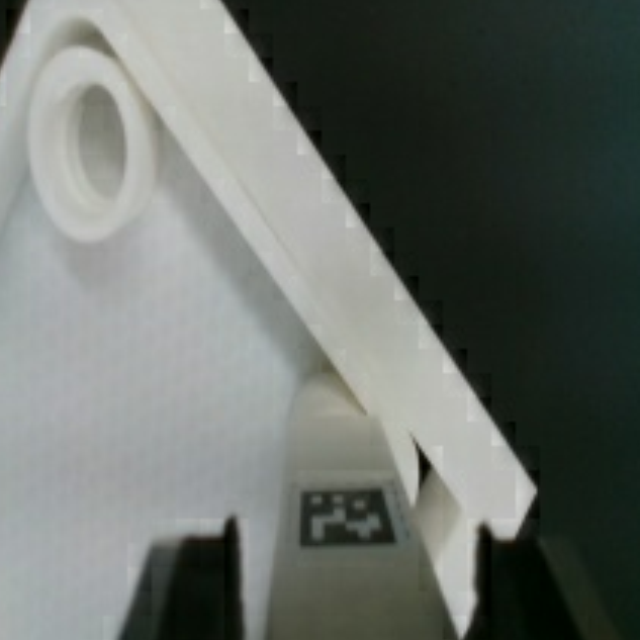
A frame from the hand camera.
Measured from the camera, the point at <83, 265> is 17.9 centimetres away.
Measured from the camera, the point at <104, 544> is 19.3 centimetres away.
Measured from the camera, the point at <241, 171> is 15.5 centimetres away.
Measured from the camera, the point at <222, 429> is 19.1 centimetres away.
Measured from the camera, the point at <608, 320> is 19.8 centimetres away.
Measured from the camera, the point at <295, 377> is 19.0 centimetres away.
